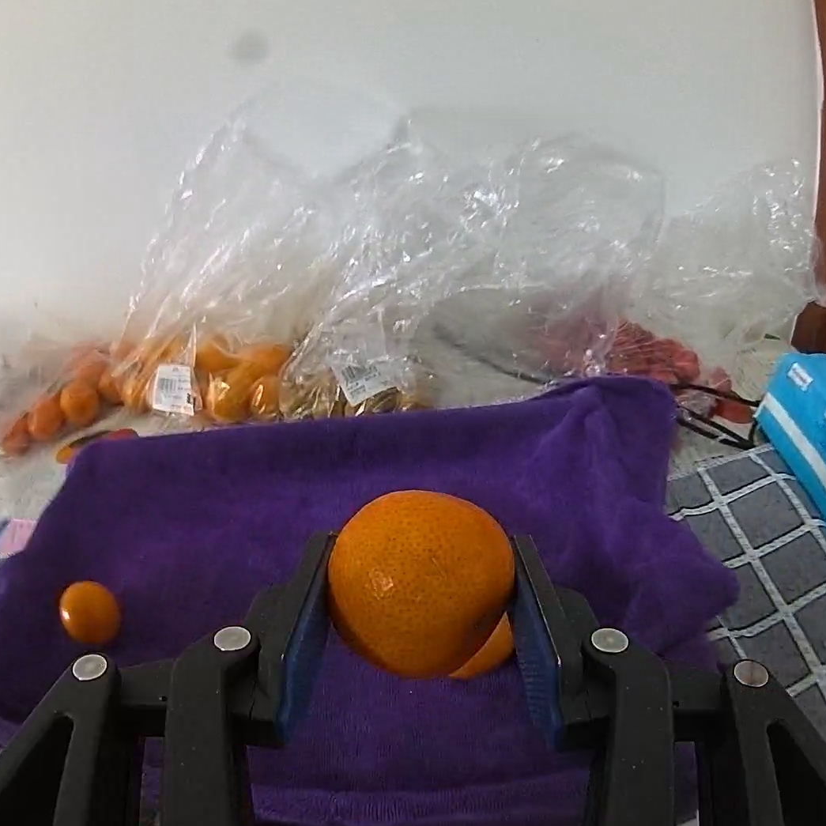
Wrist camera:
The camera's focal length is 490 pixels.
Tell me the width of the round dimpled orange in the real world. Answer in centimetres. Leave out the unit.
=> 3.9
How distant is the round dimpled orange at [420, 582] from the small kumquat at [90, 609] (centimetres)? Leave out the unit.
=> 19.3
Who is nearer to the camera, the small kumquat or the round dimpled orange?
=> round dimpled orange
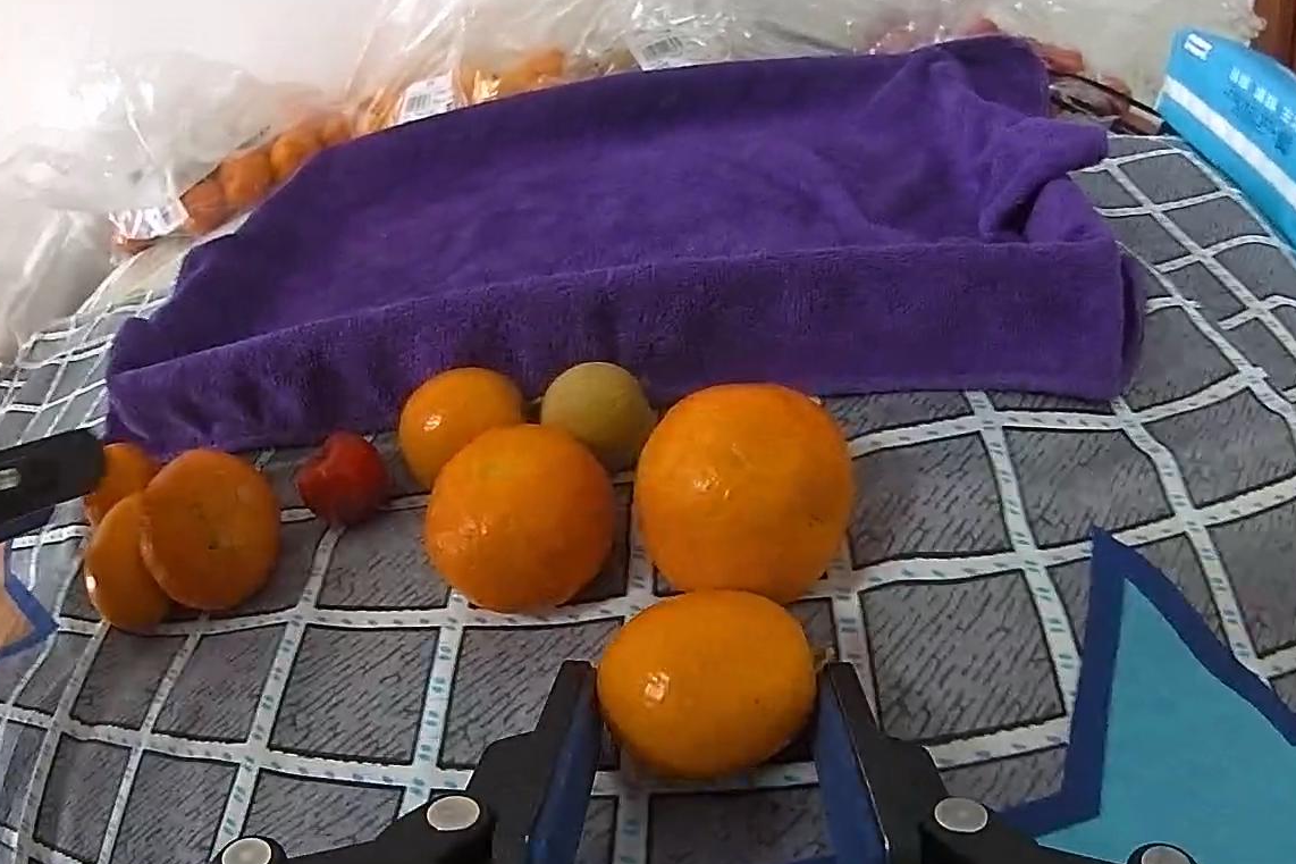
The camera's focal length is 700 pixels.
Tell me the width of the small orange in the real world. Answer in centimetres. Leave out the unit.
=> 3.5
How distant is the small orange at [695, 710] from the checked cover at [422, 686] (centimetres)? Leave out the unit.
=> 6.7
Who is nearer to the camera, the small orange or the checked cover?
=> small orange
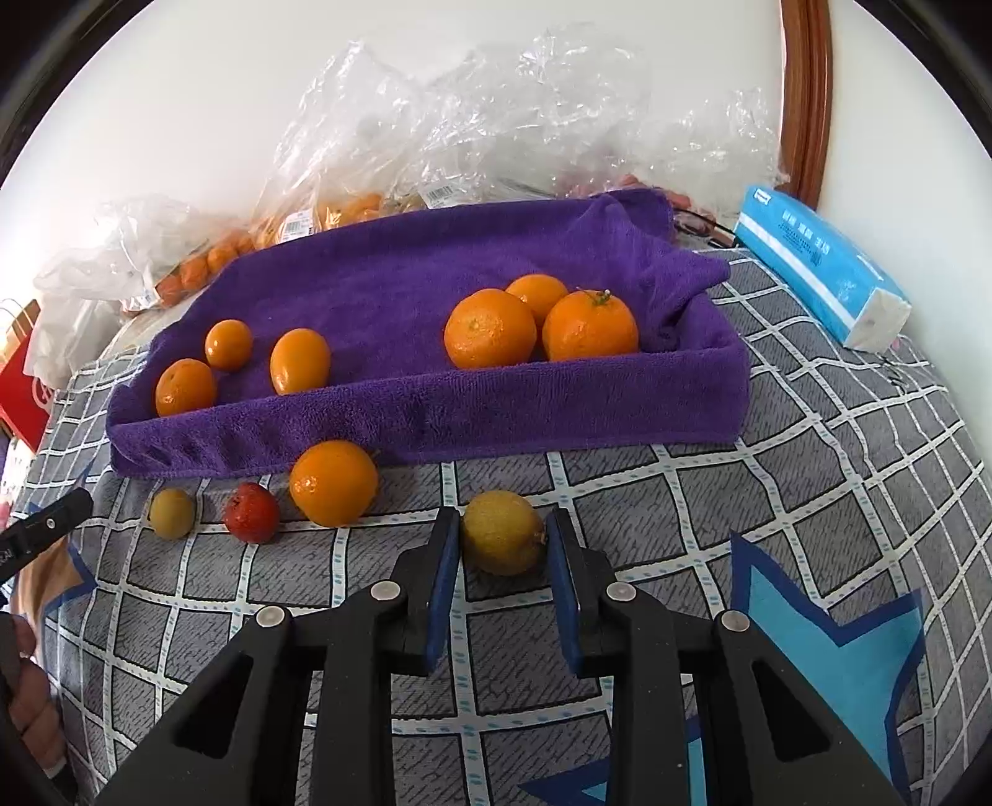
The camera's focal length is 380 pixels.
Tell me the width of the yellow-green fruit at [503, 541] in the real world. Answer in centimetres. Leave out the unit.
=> 2.4
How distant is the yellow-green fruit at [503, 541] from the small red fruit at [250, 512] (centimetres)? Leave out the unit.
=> 9.5
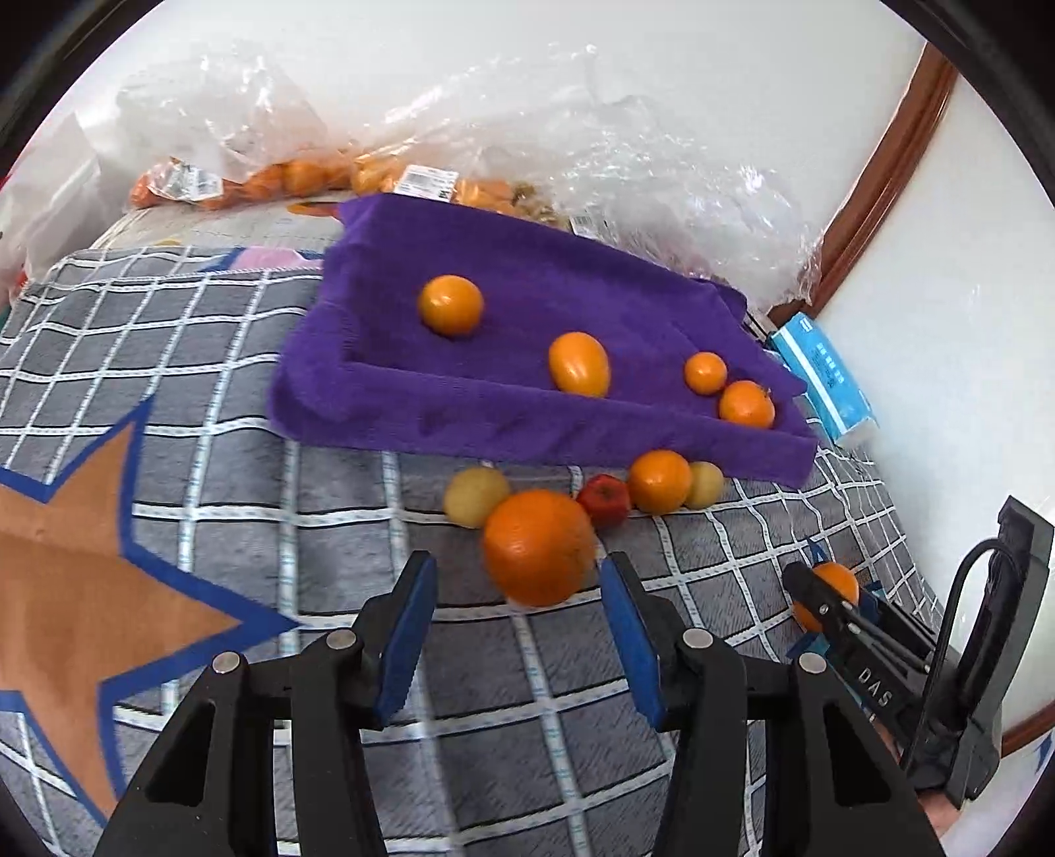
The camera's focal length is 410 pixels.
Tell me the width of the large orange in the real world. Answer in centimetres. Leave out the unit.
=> 3.9
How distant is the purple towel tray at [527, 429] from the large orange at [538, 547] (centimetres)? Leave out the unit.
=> 5.7
